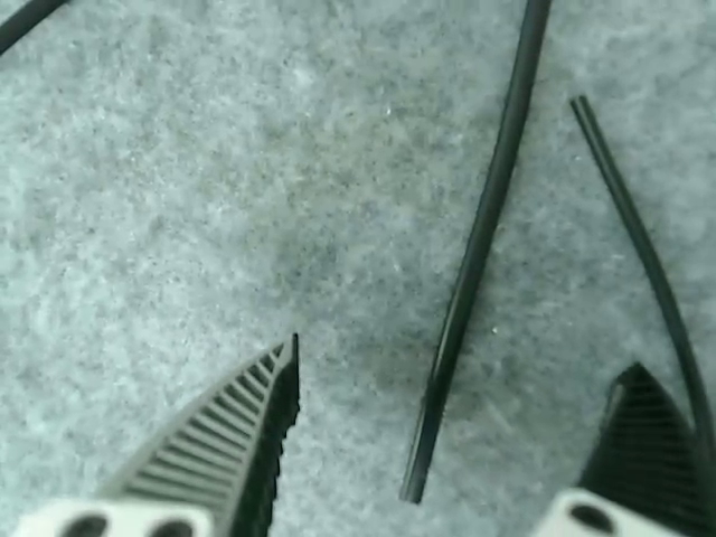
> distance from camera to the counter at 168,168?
137mm
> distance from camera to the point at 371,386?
130mm
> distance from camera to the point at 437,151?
125mm
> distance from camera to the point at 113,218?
140mm
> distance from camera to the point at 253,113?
132mm
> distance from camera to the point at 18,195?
145mm
